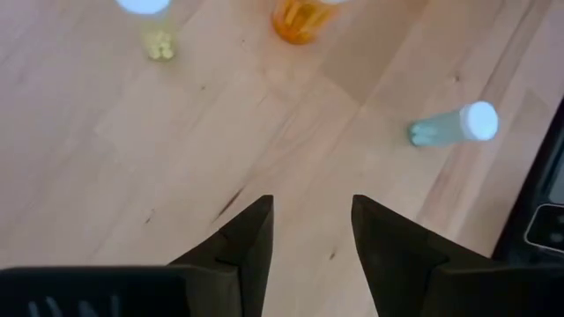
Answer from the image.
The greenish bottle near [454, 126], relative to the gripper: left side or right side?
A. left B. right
B
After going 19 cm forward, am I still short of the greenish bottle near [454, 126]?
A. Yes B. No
B
